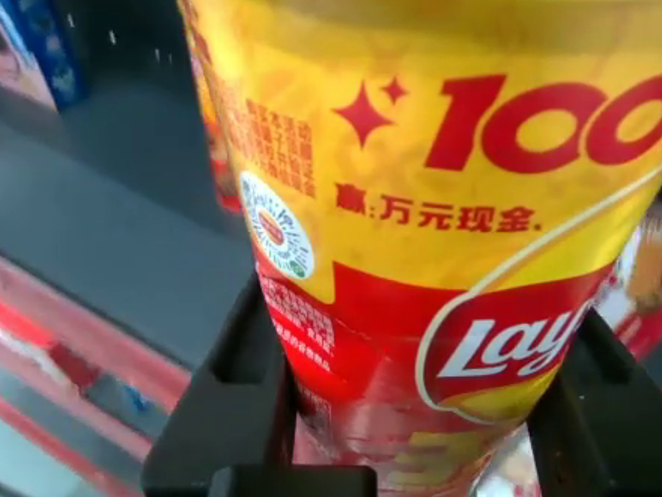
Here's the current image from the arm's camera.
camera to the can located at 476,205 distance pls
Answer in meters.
about 0.049 meters
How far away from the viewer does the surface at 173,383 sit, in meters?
about 0.411 meters
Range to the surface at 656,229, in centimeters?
about 32.4 centimeters
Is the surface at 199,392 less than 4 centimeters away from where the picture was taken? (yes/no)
no
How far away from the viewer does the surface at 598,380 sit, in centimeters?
about 8.1 centimeters
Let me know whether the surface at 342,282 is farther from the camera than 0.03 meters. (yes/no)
yes
